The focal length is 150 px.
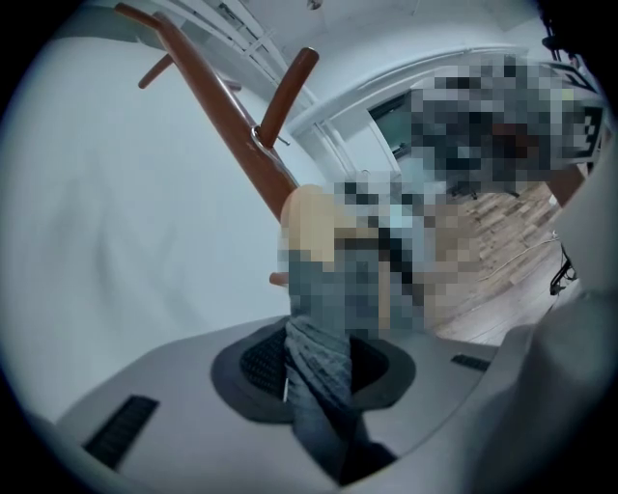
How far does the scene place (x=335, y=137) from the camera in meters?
1.49

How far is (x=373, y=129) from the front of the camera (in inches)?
55.77

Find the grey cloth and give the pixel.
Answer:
(323, 397)

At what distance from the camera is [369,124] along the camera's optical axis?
4.580 ft

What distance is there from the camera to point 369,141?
149.2cm

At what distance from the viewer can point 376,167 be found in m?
1.61

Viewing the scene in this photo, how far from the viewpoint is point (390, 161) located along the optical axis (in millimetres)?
1561

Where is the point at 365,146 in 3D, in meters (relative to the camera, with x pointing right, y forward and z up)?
(0.687, 1.522, 1.204)

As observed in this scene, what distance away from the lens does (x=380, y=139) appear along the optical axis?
1.46m

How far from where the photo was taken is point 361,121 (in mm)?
1387
